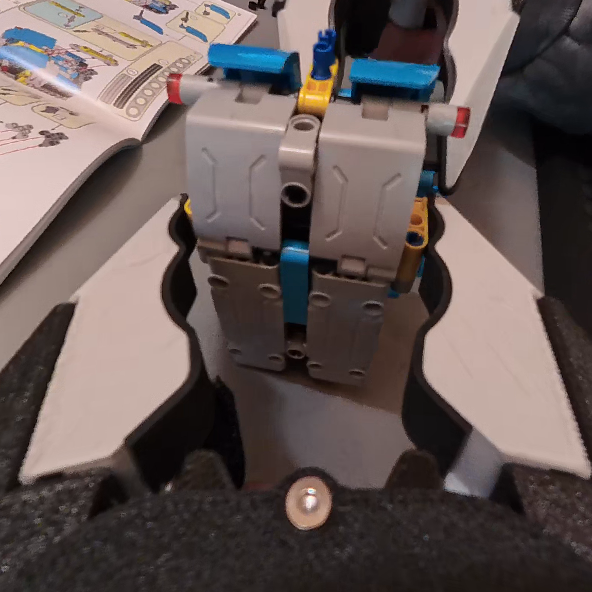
> Which is more close to camera, the surface at column 177, row 386 or the surface at column 85, row 30?
A. the surface at column 177, row 386 B. the surface at column 85, row 30
A
> As seen in the photo, which lies farther from the camera: the surface at column 32, row 265 or the surface at column 183, row 34?
A. the surface at column 32, row 265 B. the surface at column 183, row 34
B
> Is the surface at column 334, row 22 nearer the camera than the surface at column 240, row 175 is?
A. No B. Yes
A
